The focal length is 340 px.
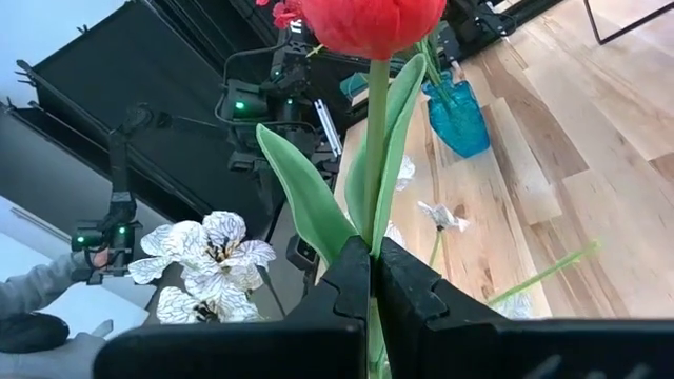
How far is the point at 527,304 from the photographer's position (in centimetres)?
31.8

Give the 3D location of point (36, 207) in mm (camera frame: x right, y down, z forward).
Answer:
(-2345, 138, 2553)

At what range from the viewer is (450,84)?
18.43 inches

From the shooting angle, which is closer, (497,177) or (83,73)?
(497,177)

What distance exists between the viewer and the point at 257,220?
2.535m

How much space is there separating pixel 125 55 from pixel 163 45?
0.255 metres

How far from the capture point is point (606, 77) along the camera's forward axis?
44.8 cm

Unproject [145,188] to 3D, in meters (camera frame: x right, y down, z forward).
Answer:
(-1.351, -0.005, 2.290)

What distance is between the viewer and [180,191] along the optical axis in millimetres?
2209

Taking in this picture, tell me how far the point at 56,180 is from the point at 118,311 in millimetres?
1148

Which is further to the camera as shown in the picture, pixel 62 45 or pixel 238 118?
pixel 62 45

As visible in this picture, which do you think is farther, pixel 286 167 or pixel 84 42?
pixel 84 42

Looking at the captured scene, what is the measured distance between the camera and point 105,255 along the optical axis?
2.690 feet

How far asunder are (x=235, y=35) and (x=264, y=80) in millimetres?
2394

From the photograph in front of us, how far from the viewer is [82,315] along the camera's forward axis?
2.609 m

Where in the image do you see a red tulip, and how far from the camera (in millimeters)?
(362, 24), 84 millimeters

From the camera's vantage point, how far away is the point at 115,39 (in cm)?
204.3

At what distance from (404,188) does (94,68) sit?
2.207 meters
